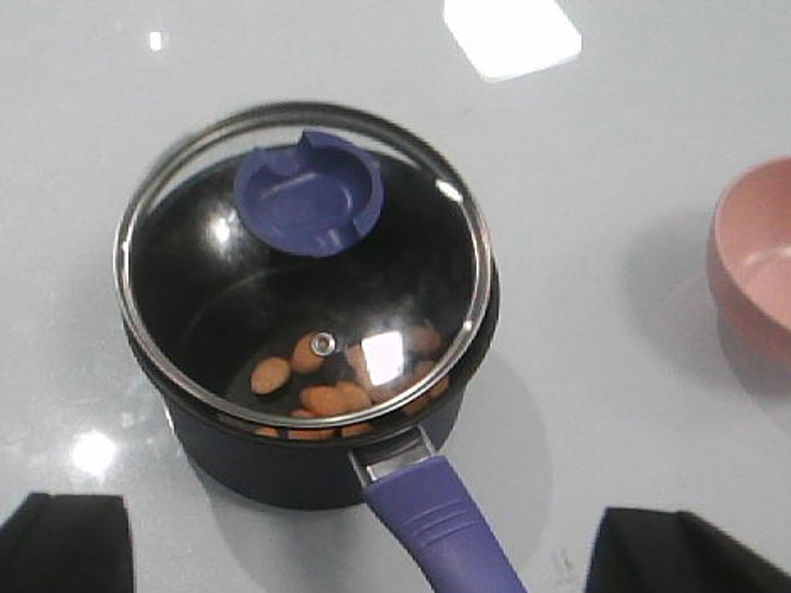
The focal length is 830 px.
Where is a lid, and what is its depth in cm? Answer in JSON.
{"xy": [332, 198], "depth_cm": 33.9}
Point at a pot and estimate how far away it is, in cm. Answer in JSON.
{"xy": [355, 320], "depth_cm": 36.3}
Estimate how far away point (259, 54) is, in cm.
59.1
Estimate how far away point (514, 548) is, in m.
0.404
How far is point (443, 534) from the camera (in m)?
0.308
